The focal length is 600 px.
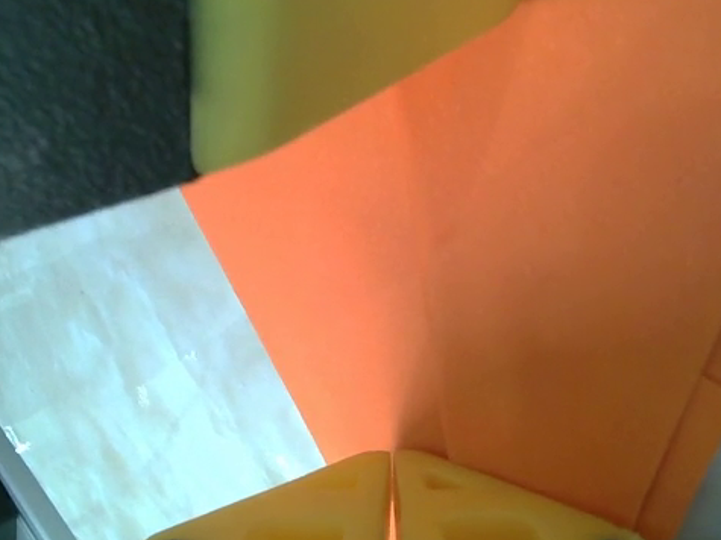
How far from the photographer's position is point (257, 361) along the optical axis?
11.2 cm

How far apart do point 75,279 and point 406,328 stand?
104mm

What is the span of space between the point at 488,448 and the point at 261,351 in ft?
0.153

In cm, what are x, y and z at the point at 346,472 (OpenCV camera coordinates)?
(-0.2, 2.8, 8.3)

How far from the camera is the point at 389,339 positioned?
0.088 meters

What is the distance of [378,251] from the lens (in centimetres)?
8.4

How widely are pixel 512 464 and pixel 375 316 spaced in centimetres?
2.8

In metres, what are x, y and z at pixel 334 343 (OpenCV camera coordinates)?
(-0.004, 0.012, 0.096)

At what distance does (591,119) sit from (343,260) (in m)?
0.042

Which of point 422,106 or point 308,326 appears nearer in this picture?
point 422,106

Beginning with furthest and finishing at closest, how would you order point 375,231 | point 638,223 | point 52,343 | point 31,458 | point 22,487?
point 22,487
point 31,458
point 52,343
point 375,231
point 638,223

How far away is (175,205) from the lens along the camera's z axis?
0.376ft

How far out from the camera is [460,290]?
77 mm

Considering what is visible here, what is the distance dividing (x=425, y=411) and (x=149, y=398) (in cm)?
8.4

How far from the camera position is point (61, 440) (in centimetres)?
19.5

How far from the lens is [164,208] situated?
0.117 m

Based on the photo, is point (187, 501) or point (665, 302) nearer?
point (665, 302)

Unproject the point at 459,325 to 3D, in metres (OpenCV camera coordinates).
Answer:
(0.013, 0.007, 0.078)

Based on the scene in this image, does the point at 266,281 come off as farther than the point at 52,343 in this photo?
No

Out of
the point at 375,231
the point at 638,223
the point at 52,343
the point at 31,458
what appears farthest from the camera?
the point at 31,458

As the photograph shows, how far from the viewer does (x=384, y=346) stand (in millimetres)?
89

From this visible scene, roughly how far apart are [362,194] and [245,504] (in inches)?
1.67

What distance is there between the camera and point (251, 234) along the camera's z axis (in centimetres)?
10.1
